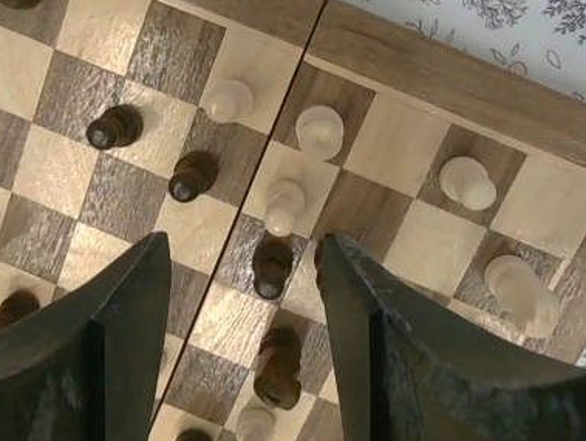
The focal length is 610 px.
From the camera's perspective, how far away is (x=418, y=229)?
23.3 cm

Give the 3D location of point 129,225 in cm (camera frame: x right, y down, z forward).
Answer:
(-6.5, 0.2, 23.8)

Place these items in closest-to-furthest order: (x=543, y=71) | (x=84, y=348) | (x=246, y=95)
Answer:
(x=84, y=348) → (x=246, y=95) → (x=543, y=71)

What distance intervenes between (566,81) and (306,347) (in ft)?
0.48

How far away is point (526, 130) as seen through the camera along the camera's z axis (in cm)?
22.0

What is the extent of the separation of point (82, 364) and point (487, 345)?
0.05 m

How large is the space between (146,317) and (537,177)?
0.527 ft

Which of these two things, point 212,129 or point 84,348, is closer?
point 84,348

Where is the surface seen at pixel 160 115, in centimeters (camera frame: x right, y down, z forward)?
(-5.0, -4.0, 22.4)

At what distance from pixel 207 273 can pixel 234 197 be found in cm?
3.3

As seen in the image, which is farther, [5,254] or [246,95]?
[5,254]

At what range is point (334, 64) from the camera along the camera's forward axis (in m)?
0.22

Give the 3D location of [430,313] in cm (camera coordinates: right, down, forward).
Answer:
(2.1, 1.4, 9.7)

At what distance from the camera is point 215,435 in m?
0.27

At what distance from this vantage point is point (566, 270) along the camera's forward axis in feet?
0.77

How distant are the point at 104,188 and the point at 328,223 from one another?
0.09 meters

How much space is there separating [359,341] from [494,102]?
0.14 meters

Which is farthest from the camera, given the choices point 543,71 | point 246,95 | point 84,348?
point 543,71

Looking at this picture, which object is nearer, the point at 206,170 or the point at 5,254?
the point at 206,170

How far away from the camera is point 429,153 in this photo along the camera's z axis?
0.22 meters

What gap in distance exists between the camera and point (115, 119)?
0.679ft

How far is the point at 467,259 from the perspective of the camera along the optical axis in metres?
0.24

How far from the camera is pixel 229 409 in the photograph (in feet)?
0.85
